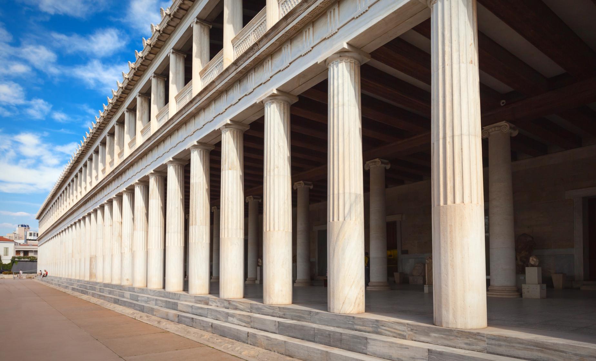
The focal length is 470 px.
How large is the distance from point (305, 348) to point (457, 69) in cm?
636

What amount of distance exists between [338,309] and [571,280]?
14.4 m

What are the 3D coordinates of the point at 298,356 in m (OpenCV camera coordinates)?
(0.01, 3.79, 10.23)

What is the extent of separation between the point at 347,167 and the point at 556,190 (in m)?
14.3

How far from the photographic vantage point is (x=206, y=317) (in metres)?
15.4

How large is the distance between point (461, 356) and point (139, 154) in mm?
22489

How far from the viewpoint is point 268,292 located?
13438mm

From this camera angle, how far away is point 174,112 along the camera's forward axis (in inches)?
874

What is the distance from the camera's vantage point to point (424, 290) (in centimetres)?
1736

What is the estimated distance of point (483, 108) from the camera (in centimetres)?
1670

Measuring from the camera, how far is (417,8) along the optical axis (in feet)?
32.0

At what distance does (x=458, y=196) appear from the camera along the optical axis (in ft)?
26.9

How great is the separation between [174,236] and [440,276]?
15.7 meters

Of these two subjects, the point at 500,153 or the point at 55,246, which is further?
the point at 55,246

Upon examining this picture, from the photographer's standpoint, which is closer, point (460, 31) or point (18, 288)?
point (460, 31)

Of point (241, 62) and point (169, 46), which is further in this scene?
point (169, 46)

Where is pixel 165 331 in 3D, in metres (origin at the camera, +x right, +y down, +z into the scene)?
(-4.19, 4.78, 15.02)

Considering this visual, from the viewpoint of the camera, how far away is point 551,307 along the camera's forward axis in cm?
1164

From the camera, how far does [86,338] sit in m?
13.6

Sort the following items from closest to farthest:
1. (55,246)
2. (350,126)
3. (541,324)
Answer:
(541,324) < (350,126) < (55,246)

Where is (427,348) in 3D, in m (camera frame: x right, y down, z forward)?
(2.11, 2.74, 7.70)

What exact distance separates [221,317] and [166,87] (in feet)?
59.2

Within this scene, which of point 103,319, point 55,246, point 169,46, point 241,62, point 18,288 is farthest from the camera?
point 55,246
